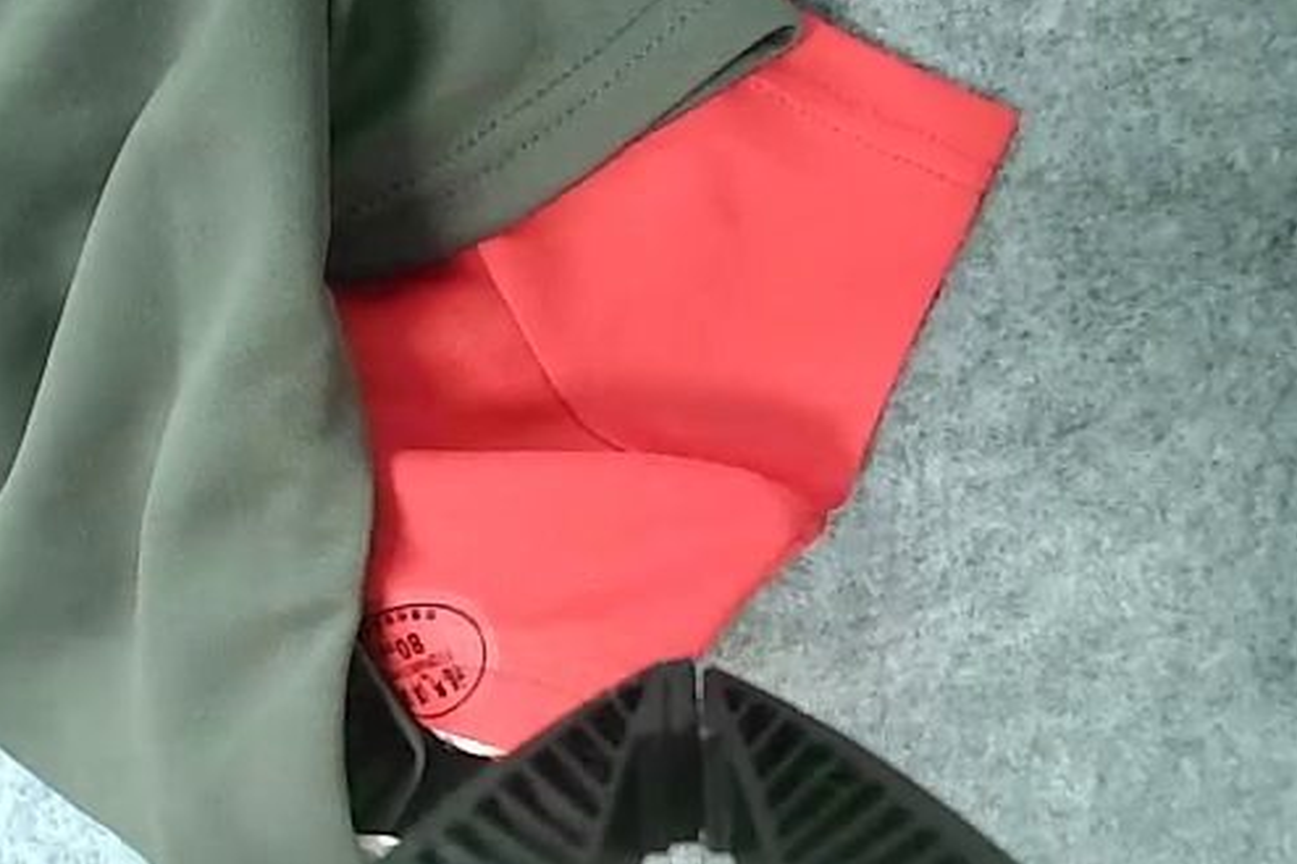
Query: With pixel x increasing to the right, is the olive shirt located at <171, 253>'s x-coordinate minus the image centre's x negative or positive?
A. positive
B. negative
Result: B
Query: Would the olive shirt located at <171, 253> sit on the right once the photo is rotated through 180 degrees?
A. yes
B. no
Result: A
